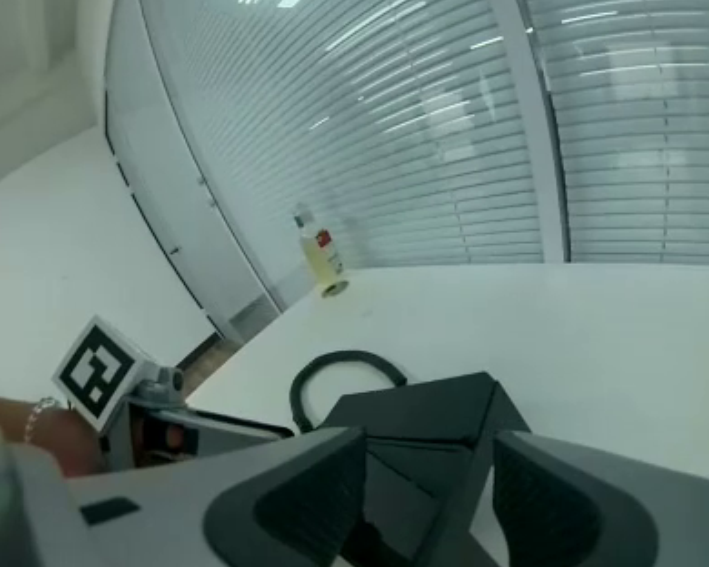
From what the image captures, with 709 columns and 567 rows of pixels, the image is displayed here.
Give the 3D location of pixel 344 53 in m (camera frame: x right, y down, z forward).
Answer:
(-0.040, -0.406, 0.425)

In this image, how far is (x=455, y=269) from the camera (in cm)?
45.9

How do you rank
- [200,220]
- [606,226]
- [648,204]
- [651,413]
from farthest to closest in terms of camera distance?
[200,220], [606,226], [648,204], [651,413]

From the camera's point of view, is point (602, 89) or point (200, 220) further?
point (200, 220)

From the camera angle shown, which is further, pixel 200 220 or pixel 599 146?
pixel 200 220

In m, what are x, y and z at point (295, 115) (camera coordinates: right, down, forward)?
(-0.144, -0.366, 0.577)

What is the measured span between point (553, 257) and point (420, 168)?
0.895ft

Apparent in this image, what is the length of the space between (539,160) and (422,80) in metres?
0.221

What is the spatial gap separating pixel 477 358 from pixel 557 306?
12.6 centimetres

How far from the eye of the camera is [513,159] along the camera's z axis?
34.5 cm

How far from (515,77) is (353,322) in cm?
42.6

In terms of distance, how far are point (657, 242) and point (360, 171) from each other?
0.542 metres

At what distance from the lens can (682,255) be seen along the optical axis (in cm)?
21.5

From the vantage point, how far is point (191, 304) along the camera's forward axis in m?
2.836

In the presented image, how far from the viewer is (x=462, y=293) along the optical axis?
15.38 inches

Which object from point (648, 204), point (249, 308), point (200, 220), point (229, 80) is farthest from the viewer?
point (249, 308)

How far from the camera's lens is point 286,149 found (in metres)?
0.657

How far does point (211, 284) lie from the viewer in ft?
6.146

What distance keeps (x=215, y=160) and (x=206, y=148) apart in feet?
0.198

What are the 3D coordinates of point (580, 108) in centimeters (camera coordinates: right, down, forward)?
(27.1, -23.8, 24.3)

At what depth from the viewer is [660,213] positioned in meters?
0.222

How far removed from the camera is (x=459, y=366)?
27.7 cm

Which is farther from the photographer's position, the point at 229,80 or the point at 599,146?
the point at 229,80
